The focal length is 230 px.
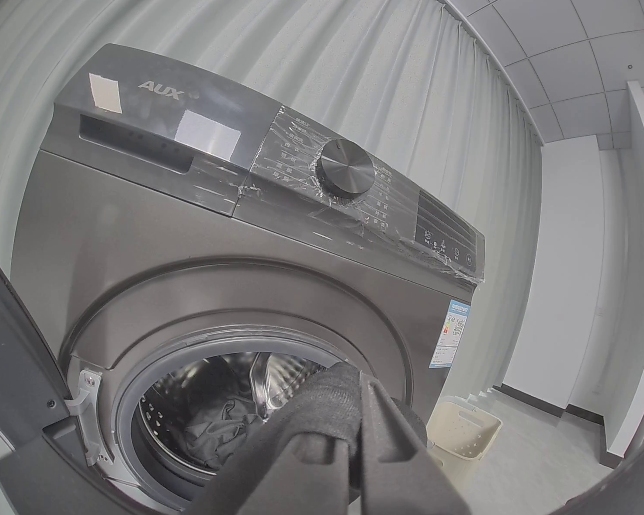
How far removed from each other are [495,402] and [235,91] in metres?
2.418

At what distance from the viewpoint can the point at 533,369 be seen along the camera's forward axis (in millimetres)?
1412

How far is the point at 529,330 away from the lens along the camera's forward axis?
1568mm

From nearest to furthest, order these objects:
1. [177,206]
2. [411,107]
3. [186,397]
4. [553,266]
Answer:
[177,206] → [186,397] → [411,107] → [553,266]

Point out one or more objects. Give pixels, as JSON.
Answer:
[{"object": "garment", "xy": [324, 397]}]

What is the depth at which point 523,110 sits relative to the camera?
1.539m

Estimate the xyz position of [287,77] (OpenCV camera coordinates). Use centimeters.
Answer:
(-13.6, -63.4, 66.8)

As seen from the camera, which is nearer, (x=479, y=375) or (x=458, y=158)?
(x=458, y=158)

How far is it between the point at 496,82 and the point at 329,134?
234.5cm

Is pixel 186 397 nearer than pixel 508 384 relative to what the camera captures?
Yes

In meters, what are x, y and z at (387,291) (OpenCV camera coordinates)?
(0.074, 0.039, 0.249)

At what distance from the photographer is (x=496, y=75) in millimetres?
1308

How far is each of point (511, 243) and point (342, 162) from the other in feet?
6.174

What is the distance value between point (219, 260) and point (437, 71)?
1566 millimetres

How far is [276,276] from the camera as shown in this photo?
0.681ft

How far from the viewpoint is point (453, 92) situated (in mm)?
1030

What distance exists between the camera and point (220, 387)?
1.479ft

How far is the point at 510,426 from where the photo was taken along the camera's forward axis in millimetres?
980
